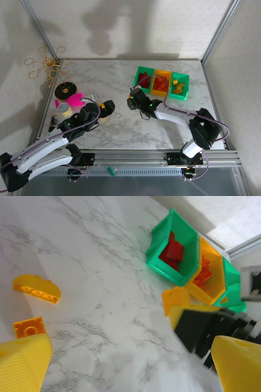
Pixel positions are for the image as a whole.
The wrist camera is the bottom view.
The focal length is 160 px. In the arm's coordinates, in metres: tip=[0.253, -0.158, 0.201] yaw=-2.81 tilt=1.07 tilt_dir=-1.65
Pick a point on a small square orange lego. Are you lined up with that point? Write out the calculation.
Small square orange lego: pixel (28, 327)
Where the gripper would land if lowered vertically: (58, 354)
Gap right in the picture ≈ -0.048 m
Gap up in the picture ≈ 0.027 m
Picture right, in the arm's axes = (cos(yaw), sin(yaw)) = (cos(-2.81), sin(-2.81)) = (-0.946, -0.326)
Picture up, in the arm's axes = (-sin(yaw), cos(yaw)) = (0.326, -0.946)
Move = gap right × picture right + gap up × picture up = -0.048 × (-0.946, -0.326) + 0.027 × (0.326, -0.946) = (0.054, -0.010) m
Target = tip + move = (0.253, -0.158) + (0.054, -0.010) = (0.307, -0.168) m
Distance to move = √(0.054² + (-0.010)²) = 0.055 m
Lined up (within 0.02 m)? 0.055 ≥ 0.02, so no
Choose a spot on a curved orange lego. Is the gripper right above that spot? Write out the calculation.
Curved orange lego: pixel (37, 289)
Where the gripper would land if lowered vertically: (58, 354)
Gap right in the picture ≈ -0.050 m
Gap up in the picture ≈ 0.083 m
Picture right, in the arm's axes = (cos(yaw), sin(yaw)) = (cos(-2.81), sin(-2.81)) = (-0.946, -0.326)
Picture up, in the arm's axes = (-sin(yaw), cos(yaw)) = (0.326, -0.946)
Move = gap right × picture right + gap up × picture up = -0.050 × (-0.946, -0.326) + 0.083 × (0.326, -0.946) = (0.074, -0.062) m
Target = tip + move = (0.253, -0.158) + (0.074, -0.062) = (0.327, -0.220) m
Distance to move = √(0.074² + (-0.062)²) = 0.097 m
Lined up (within 0.02 m)? 0.097 ≥ 0.02, so no
